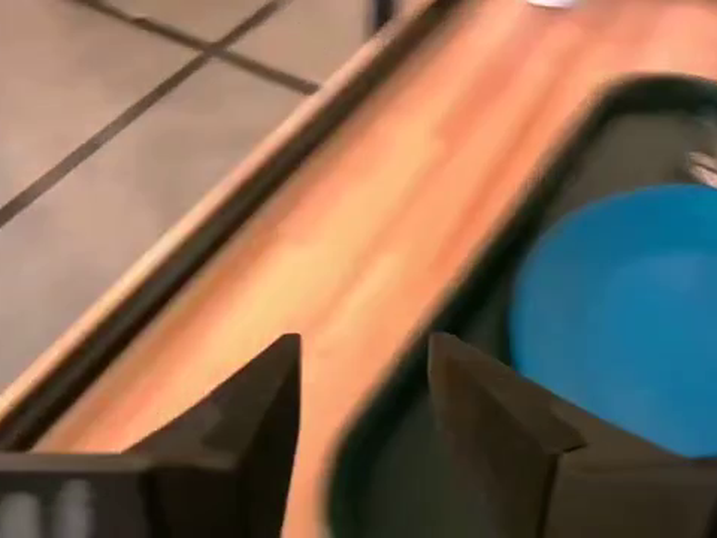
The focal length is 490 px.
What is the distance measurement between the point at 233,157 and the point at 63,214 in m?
0.613

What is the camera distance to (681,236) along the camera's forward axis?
1.100 feet

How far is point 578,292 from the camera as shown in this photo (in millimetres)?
311

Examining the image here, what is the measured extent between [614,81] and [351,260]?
27.0cm

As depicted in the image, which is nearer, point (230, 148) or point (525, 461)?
point (525, 461)

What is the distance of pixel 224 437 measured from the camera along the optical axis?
60 mm

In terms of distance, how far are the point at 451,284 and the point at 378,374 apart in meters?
0.081

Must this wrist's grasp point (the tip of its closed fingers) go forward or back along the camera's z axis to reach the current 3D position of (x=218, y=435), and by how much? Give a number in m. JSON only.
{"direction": "back", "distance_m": 0.050}

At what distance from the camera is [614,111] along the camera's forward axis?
41.0 cm

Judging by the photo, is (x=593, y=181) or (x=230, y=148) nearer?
(x=593, y=181)

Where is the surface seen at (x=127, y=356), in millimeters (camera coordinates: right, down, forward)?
(-151, 57, 305)

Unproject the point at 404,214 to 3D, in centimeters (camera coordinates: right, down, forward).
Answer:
(3.3, -4.1, 36.5)

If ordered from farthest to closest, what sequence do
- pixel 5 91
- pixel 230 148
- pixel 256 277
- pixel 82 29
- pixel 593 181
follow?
pixel 82 29 → pixel 5 91 → pixel 230 148 → pixel 593 181 → pixel 256 277

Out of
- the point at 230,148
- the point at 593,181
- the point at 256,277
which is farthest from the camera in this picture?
the point at 230,148

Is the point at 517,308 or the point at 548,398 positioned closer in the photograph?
the point at 548,398

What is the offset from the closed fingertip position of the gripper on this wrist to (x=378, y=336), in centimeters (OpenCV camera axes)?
(0.9, 2.3, 20.0)

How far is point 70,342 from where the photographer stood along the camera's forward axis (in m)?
0.294

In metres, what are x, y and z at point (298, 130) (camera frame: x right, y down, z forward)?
(-0.051, -0.114, 0.398)

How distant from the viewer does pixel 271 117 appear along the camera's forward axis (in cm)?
180.8

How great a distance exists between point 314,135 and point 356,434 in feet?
0.813

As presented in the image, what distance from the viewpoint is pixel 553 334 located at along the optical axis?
0.950ft

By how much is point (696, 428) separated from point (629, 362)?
44mm

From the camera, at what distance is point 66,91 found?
1.959 metres

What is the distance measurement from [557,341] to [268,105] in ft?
5.772

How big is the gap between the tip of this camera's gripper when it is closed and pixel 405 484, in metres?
0.177

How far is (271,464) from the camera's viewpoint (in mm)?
70

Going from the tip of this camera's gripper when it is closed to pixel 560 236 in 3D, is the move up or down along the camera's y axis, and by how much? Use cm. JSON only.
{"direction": "up", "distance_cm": 4.1}
